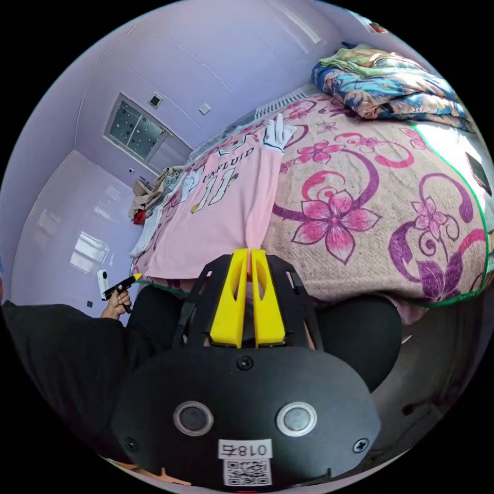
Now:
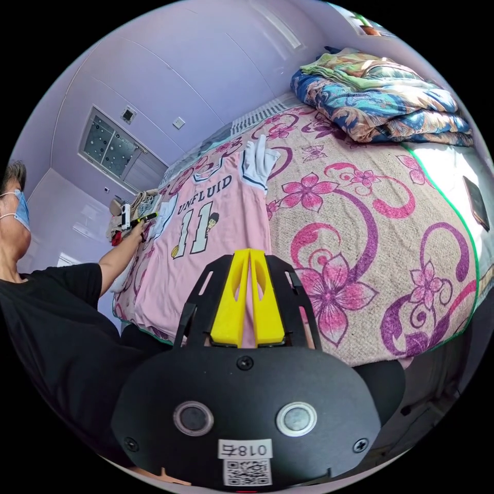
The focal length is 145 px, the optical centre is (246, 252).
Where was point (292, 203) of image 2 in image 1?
[304, 160]
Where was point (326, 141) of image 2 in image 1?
[338, 118]
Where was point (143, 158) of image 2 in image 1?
[168, 141]
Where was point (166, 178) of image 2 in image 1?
[191, 159]
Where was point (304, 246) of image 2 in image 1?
[313, 186]
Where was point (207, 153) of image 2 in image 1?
[231, 135]
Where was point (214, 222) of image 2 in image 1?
[233, 180]
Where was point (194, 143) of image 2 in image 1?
[218, 128]
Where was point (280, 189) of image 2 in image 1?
[295, 152]
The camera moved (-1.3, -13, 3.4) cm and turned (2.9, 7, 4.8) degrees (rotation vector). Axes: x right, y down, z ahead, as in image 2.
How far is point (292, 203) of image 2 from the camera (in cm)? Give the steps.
Match in image 1: (304, 160)
Lens distortion: too large to triangulate
Depth ≈ 33.3 cm
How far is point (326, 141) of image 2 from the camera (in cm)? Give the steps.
Match in image 1: (338, 118)
Lens distortion: too large to triangulate
Depth ≈ 36.3 cm
